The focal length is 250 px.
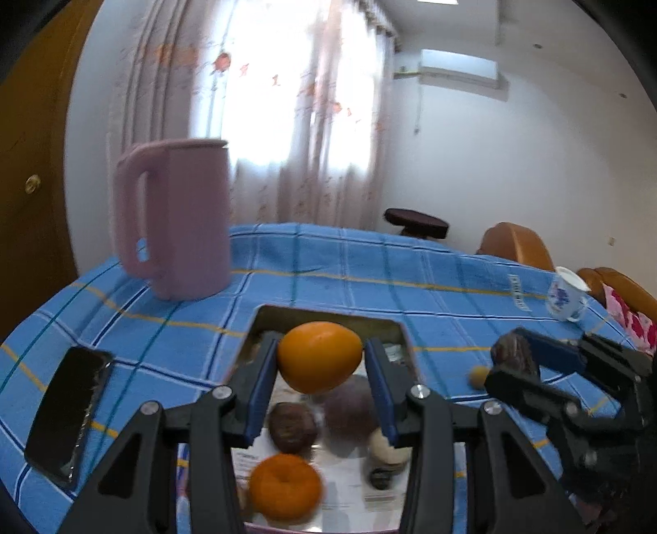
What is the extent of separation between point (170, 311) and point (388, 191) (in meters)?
2.566

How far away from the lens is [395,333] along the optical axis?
0.801ft

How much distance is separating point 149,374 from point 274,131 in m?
1.235

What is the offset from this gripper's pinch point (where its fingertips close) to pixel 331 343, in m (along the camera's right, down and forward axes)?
(0.005, -0.008, -0.025)

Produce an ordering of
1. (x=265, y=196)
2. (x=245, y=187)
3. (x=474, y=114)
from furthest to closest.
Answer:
(x=474, y=114) > (x=265, y=196) > (x=245, y=187)

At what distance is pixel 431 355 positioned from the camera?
264mm

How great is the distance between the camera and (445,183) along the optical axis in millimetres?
2160

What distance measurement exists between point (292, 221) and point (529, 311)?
1.269m

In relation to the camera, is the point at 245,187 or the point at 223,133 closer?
the point at 223,133

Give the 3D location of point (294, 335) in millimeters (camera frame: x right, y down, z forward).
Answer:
(-12, 24, 109)

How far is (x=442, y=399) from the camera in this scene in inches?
2.76

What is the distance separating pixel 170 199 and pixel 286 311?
0.632ft

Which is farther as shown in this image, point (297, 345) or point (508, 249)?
point (508, 249)

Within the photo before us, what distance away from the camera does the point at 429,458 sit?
1.88 inches

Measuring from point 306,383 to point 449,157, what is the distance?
8.699 feet

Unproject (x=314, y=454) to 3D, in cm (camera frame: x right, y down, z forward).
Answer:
(-0.5, 12.7, 15.2)

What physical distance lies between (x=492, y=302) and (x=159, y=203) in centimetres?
55.2

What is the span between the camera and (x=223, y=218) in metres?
0.319

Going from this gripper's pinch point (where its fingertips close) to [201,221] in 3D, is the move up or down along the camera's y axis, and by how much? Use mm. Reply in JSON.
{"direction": "up", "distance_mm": 110}

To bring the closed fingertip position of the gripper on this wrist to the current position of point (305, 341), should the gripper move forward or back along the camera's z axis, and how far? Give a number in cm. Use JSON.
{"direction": "back", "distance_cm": 2.6}

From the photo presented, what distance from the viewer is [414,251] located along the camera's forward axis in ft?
1.444

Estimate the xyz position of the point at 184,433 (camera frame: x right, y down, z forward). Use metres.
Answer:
(-0.044, 0.049, 0.061)

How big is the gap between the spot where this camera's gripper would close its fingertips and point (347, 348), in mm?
26

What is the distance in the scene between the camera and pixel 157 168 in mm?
222

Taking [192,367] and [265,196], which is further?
[265,196]

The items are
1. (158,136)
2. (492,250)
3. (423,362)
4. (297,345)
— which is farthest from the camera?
(492,250)

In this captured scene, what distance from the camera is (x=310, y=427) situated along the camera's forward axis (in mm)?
149
